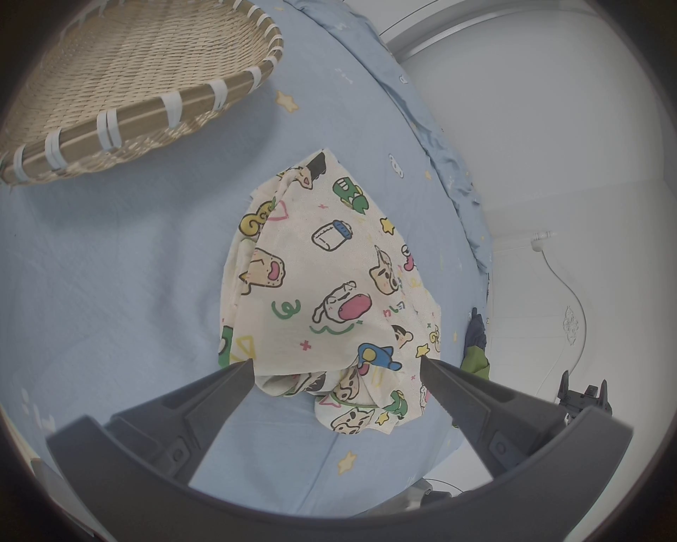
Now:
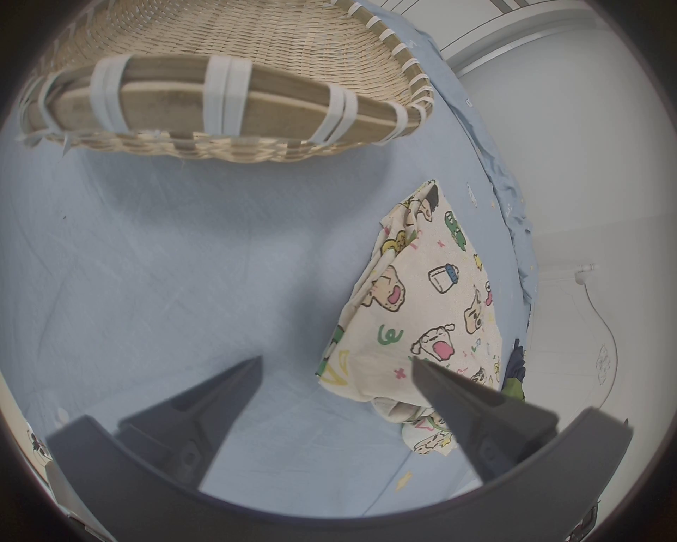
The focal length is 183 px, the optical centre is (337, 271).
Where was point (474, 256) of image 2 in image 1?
[381, 219]
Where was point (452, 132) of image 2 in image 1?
[376, 107]
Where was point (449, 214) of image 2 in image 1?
[343, 180]
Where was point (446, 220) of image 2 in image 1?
[337, 186]
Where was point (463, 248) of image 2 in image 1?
[361, 211]
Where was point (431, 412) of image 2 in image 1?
[333, 385]
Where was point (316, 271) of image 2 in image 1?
[172, 247]
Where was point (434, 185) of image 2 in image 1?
[320, 153]
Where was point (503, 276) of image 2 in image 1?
[445, 246]
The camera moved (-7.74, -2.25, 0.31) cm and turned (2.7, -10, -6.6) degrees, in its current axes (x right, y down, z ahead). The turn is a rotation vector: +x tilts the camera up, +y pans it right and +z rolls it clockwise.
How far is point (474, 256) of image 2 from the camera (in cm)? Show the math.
In image 1: (381, 219)
Lens distortion: too large to triangulate
Depth ~ 19.6 cm
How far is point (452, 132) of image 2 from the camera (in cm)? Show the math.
In image 1: (376, 107)
Lens distortion: too large to triangulate
Depth ~ 31.4 cm
